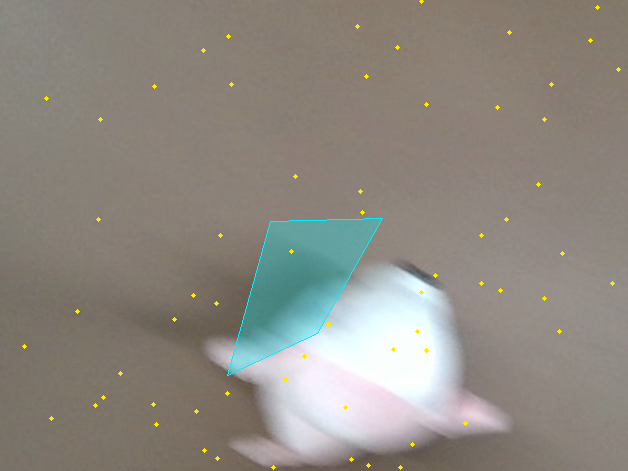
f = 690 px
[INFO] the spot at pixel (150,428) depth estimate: 52.2 centimeters
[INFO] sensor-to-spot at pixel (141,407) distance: 52.2 centimeters
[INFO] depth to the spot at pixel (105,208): 52.0 centimeters
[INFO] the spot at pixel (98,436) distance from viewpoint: 51.9 centimeters
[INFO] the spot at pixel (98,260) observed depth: 52.0 centimeters
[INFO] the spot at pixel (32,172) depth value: 51.6 centimeters
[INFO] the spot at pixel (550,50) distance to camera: 55.1 centimeters
